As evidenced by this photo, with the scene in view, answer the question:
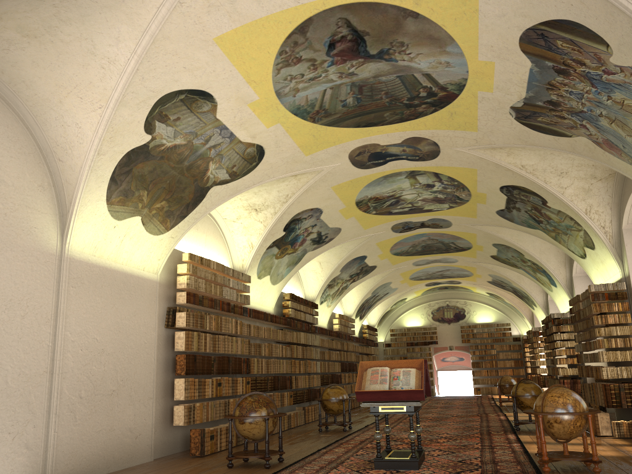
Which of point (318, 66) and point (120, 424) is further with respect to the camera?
point (120, 424)

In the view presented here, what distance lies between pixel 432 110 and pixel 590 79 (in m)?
3.69

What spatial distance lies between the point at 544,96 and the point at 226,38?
5.96 meters

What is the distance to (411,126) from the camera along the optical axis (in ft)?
43.1

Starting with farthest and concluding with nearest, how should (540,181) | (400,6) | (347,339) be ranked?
(347,339) → (540,181) → (400,6)

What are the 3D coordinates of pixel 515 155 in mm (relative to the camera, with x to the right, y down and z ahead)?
(5069, -2361, 13936)

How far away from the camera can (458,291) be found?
1585 inches

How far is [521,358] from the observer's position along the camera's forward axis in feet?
125

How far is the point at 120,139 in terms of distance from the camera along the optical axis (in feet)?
32.7

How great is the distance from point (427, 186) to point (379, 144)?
3.81m

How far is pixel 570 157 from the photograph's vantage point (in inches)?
534

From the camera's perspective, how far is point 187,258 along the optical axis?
1348cm

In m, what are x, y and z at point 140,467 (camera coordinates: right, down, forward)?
(-3.61, 4.52, 11.26)

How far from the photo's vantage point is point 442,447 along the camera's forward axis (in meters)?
12.6

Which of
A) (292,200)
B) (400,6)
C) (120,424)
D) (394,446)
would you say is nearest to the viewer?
(400,6)

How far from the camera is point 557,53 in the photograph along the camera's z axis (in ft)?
29.2

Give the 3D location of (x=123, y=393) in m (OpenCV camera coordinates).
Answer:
(-4.00, 3.02, 11.35)

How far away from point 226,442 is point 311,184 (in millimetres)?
7283

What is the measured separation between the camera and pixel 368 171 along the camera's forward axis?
52.1ft

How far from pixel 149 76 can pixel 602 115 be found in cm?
802

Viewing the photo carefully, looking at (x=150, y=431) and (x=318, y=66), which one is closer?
(x=318, y=66)

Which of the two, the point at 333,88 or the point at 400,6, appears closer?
the point at 400,6

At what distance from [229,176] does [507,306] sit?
1215 inches
